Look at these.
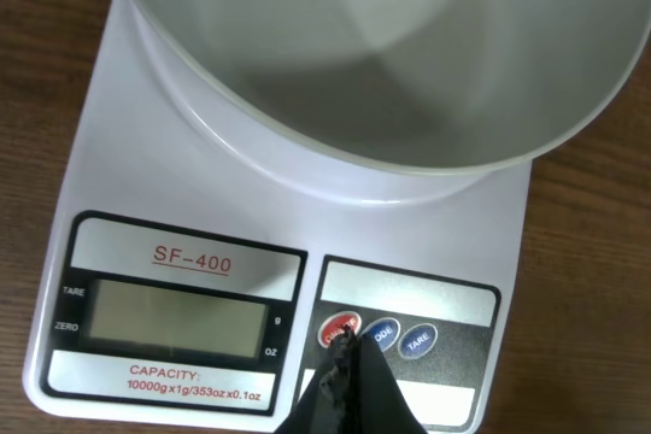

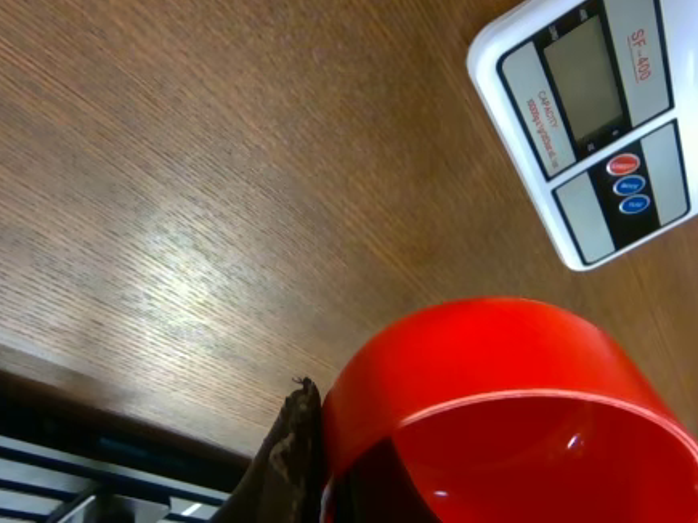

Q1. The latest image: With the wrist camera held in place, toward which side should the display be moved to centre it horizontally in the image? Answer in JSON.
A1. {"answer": "left"}

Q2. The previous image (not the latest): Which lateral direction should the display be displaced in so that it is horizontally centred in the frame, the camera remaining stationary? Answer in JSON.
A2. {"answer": "right"}

